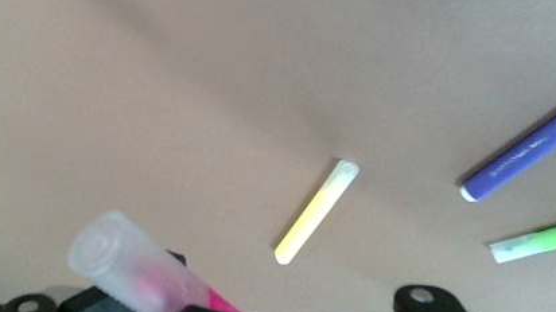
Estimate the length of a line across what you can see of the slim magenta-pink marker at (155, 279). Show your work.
Physical span ≈ 1.6 cm
Edge pixels: (133, 311), (175, 253)
Span in pixels = √((175 − 133)² + (311 − 253)²) = 72 px
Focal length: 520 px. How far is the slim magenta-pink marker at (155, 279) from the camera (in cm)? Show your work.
Distance = focal length × physical span / span in pixels = 520 × 1.6 / 72 = 11.6 cm
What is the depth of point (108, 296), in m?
0.123
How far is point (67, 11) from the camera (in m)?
0.322
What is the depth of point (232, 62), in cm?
33.5
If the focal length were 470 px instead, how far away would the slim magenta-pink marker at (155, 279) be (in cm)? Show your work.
Distance = focal length × physical span / span in pixels = 470 × 1.6 / 72 = 10.4 cm
